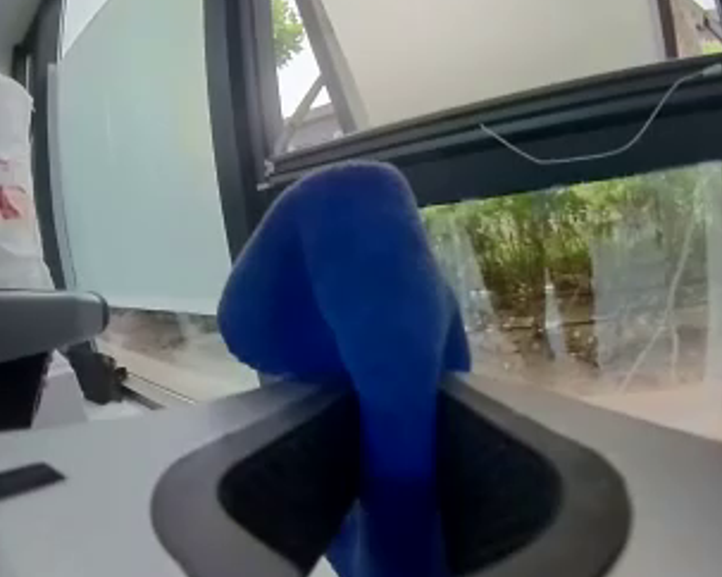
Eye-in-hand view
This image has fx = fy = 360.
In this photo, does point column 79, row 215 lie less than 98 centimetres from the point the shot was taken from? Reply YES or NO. NO
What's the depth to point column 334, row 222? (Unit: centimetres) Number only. 10.1
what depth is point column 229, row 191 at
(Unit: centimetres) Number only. 68.6
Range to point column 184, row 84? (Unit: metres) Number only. 0.856
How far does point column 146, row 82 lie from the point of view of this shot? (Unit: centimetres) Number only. 96.0
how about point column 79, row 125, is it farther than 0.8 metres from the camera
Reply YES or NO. YES
